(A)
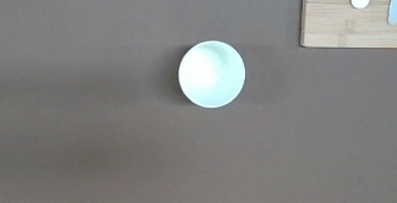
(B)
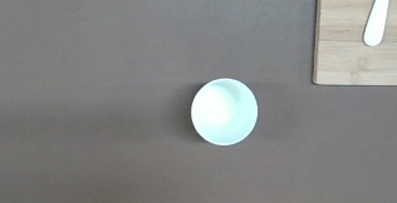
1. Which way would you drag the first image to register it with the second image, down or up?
Down
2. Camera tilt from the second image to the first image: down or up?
Down
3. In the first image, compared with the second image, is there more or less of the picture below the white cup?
More
